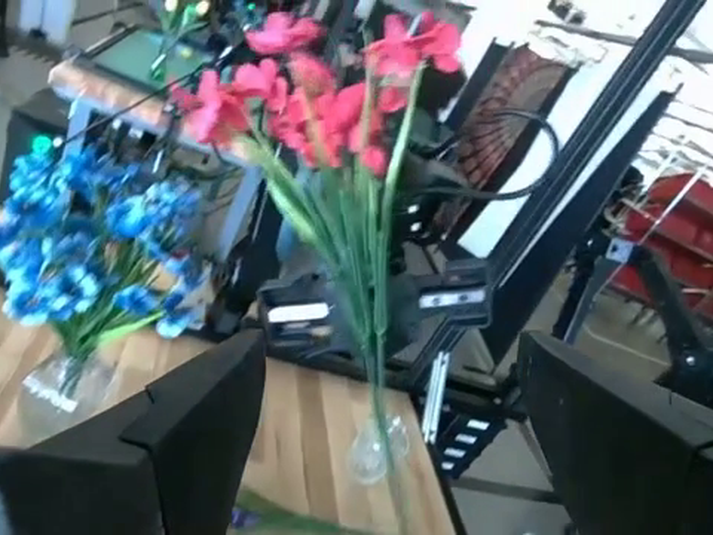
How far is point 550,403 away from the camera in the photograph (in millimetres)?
90

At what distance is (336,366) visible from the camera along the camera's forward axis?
83.5 centimetres

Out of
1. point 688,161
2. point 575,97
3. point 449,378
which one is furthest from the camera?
point 688,161

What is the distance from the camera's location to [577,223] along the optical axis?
2.555m

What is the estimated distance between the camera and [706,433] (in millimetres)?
63

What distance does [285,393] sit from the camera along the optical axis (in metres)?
0.742

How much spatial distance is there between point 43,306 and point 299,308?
0.196 metres

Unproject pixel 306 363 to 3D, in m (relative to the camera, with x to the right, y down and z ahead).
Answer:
(-0.085, 0.163, 0.817)

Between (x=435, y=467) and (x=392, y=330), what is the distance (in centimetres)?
49.3

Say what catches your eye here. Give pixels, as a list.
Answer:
- red flower spray [320,89]

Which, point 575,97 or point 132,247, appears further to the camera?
point 575,97

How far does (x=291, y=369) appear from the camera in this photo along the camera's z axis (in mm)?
796

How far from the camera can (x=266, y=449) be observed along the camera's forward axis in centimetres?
63.9

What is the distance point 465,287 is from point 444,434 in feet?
2.123

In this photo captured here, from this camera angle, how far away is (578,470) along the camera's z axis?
82mm

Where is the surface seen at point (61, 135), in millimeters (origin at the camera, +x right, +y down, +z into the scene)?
(-1151, -513, 1861)

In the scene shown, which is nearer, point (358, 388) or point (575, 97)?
point (358, 388)

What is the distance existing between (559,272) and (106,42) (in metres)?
2.388
